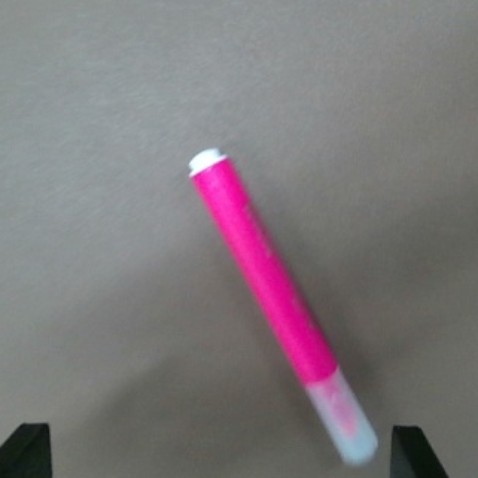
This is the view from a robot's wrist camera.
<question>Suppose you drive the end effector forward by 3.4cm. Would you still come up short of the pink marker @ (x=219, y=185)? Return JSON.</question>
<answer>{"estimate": true}</answer>
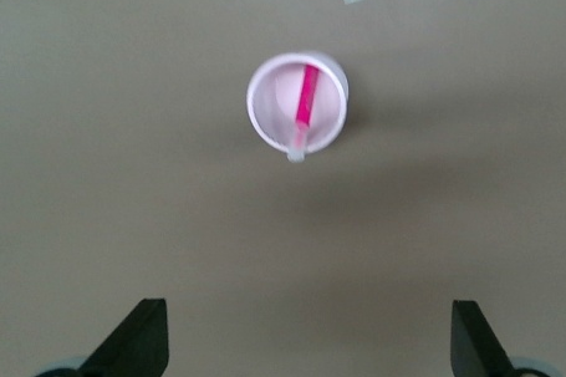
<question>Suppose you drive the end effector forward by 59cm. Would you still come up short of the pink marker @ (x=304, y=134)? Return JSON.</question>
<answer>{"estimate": false}</answer>
